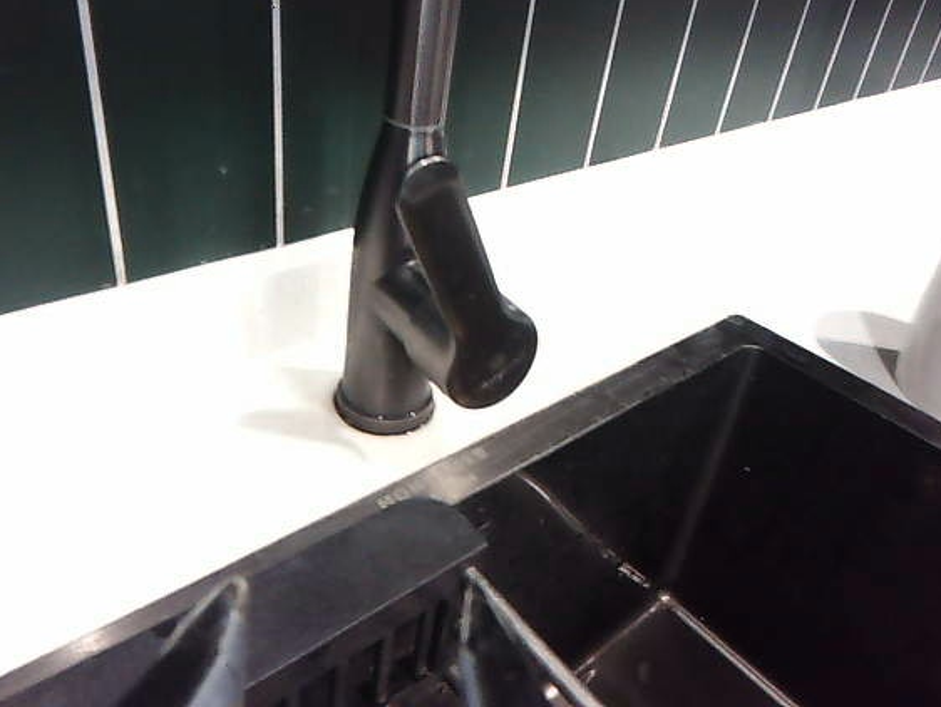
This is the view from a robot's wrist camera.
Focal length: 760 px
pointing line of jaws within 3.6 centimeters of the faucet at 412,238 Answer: Yes
